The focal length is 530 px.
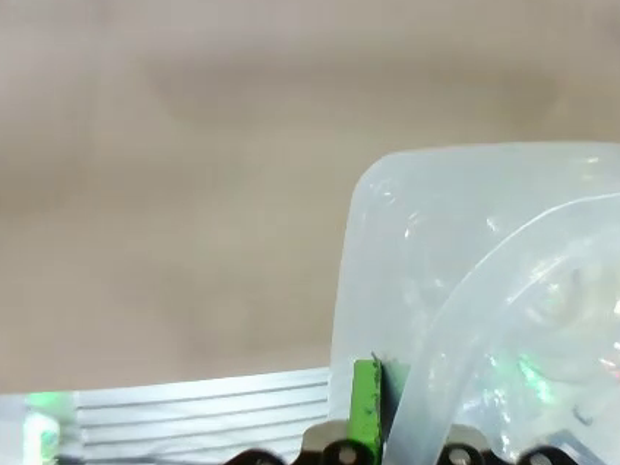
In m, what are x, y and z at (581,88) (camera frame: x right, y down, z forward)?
(0.249, -0.138, 0.437)

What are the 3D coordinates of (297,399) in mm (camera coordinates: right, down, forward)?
(-18, 214, 659)

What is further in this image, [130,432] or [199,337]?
[130,432]

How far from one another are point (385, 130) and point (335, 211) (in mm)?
72

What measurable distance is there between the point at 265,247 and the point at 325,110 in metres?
0.110

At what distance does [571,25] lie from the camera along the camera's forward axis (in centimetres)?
40.5

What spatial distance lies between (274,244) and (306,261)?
0.102 ft

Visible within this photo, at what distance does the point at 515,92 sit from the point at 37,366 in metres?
0.446

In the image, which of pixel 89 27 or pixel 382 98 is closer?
pixel 89 27

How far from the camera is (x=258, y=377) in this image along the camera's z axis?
62.4 centimetres

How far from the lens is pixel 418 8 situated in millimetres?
357

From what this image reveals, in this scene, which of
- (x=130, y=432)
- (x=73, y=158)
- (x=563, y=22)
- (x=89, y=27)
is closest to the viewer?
(x=89, y=27)

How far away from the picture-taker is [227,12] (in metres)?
0.317

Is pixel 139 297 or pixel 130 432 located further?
pixel 130 432

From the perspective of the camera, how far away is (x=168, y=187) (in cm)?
35.1

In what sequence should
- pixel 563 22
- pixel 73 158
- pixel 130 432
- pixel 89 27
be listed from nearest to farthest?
1. pixel 89 27
2. pixel 73 158
3. pixel 563 22
4. pixel 130 432

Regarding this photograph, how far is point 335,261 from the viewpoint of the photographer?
42.2cm

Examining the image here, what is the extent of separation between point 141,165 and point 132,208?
3.0 centimetres

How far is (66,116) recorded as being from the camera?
30.8 centimetres

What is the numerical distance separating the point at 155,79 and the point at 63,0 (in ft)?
0.263

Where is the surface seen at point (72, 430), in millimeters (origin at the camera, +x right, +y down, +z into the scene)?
(-285, 227, 554)

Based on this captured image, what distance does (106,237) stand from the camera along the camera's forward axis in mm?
349

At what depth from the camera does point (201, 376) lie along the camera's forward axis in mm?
425
